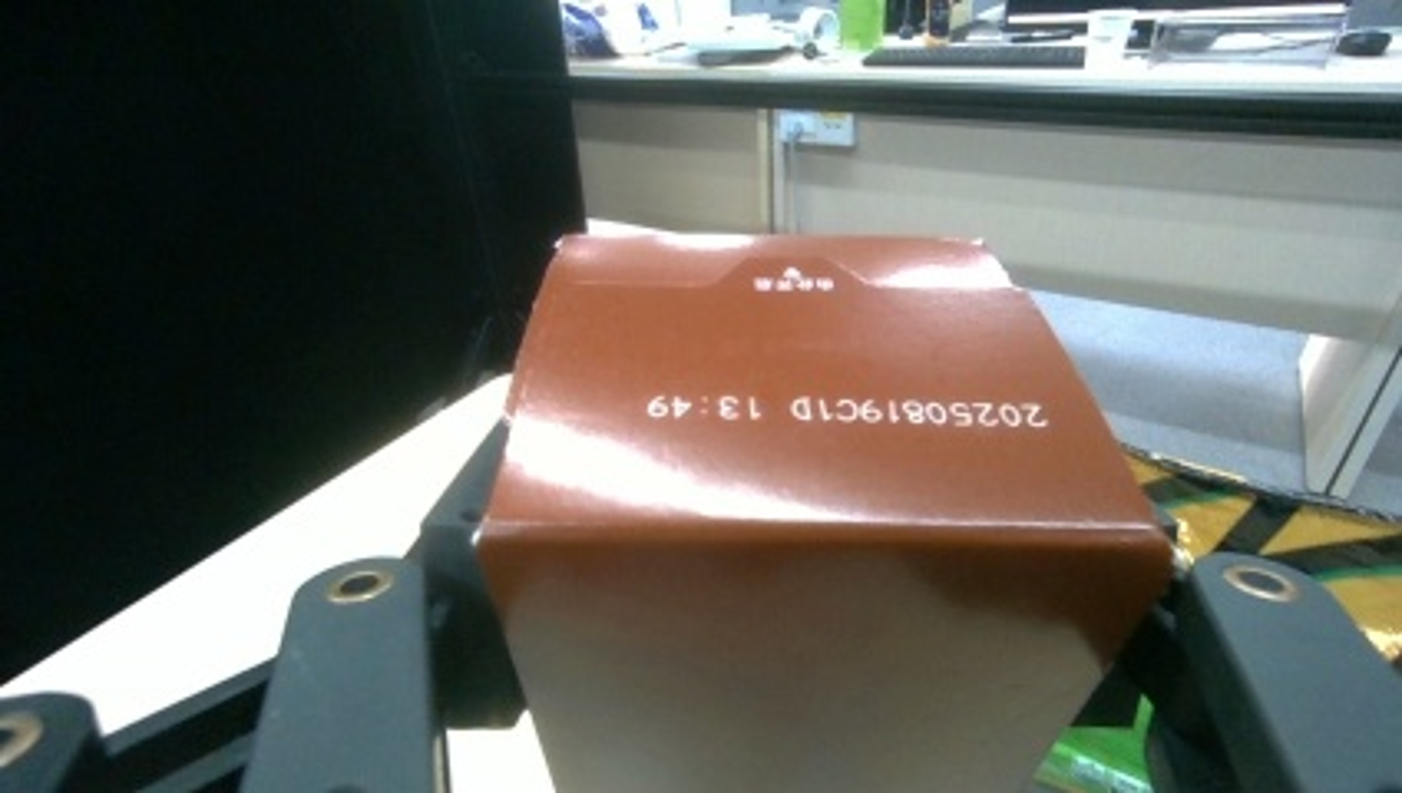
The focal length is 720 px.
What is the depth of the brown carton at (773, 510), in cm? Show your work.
True size ≈ 6.0 cm
Opposite edges: (487, 510), (1152, 510)
Apparent size = 1152 - 487 = 665 px
Depth = focal length · true size / apparent size = 720 · 6.0 / 665 = 6.5 cm
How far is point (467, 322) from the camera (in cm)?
154.8
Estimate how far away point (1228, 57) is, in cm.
130.5
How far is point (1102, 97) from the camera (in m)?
0.880
